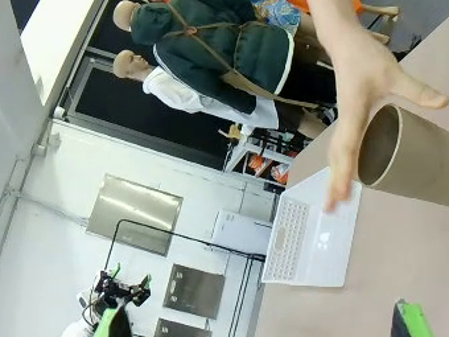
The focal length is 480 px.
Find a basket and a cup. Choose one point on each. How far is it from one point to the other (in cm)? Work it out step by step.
Basket: pixel (289, 238), depth ≈ 106.6 cm
Cup: pixel (443, 169), depth ≈ 43.8 cm
Difference across the image ≈ 18.3 cm
Depth difference = 106.6 - 43.8 = 62.8 cm
Distance = √(difference across the image² + depth difference²) = √(18.3² + 62.8²) = 65.4 cm
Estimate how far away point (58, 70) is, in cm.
383.8
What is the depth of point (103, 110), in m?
4.29
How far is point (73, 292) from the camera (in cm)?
370.0
